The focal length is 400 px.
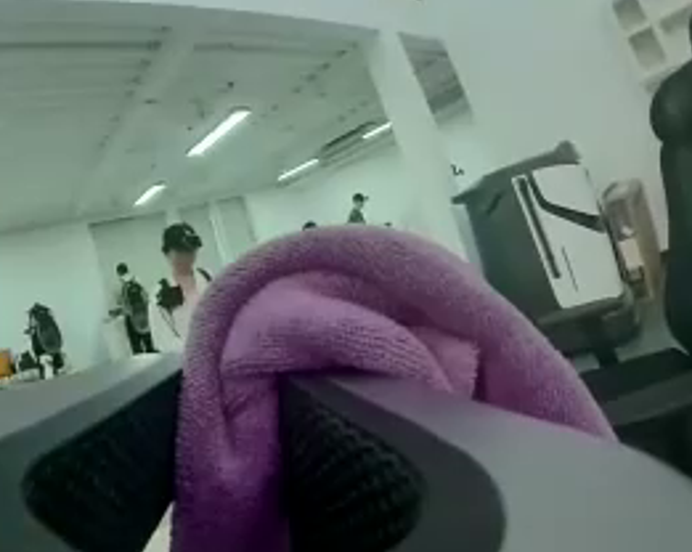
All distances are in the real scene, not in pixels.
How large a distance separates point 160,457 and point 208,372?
0.090ft

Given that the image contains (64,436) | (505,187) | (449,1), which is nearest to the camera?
(64,436)

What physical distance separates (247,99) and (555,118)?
2.981 meters

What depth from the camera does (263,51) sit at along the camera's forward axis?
3037mm

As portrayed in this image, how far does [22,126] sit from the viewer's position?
8.117 feet

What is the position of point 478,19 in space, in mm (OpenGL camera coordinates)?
(1317, 2188, -3176)

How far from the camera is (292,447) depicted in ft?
0.361

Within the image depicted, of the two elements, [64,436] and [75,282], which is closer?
[64,436]

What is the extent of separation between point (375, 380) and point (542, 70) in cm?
374.2

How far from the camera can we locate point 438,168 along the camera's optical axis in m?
3.018

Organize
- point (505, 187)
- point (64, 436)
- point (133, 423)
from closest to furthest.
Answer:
point (64, 436) < point (133, 423) < point (505, 187)

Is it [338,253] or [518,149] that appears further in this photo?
[518,149]

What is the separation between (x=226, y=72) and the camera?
10.318ft

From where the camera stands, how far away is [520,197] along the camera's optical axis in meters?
2.227

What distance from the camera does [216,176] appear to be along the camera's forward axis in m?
5.336

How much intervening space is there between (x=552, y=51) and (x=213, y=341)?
3.745 metres

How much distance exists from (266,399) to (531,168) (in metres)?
2.415

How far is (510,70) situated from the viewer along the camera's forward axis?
125.54 inches

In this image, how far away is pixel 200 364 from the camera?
10.0 cm

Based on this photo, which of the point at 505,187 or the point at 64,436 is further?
the point at 505,187

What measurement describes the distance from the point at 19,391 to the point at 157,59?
3051mm

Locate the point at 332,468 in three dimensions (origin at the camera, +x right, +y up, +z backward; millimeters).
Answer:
(-2, -45, -95)

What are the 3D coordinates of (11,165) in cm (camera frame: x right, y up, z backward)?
(-335.4, 95.2, -304.4)
